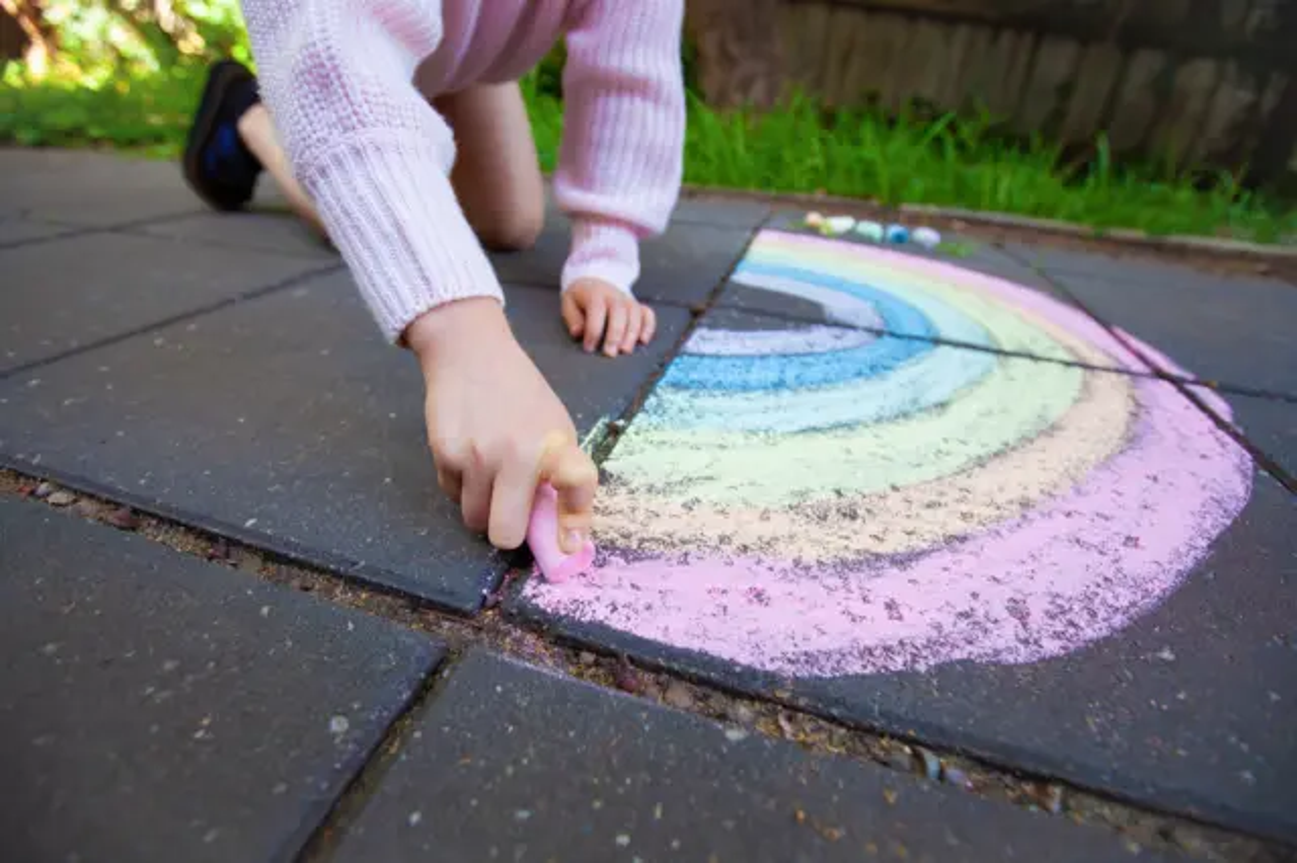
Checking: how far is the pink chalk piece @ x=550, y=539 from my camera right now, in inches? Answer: 15.1 in
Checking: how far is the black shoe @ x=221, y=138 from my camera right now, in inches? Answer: 38.9 in
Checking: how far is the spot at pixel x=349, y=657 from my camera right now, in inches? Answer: 13.2 in
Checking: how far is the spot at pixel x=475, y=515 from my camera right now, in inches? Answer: 15.6 in
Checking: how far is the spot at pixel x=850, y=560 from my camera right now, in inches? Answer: 16.0 in
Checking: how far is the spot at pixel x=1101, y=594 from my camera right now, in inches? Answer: 15.4 in
